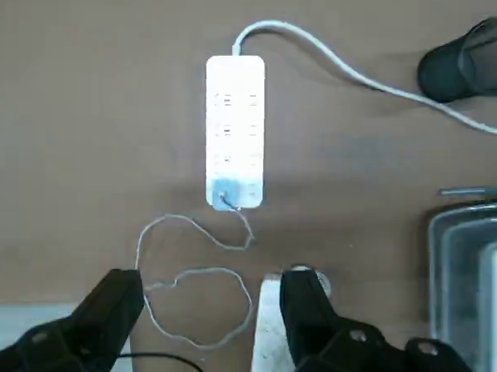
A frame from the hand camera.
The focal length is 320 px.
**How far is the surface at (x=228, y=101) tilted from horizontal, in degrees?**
2

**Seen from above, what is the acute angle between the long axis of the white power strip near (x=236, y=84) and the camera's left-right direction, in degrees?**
89

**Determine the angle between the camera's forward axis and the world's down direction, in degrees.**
8

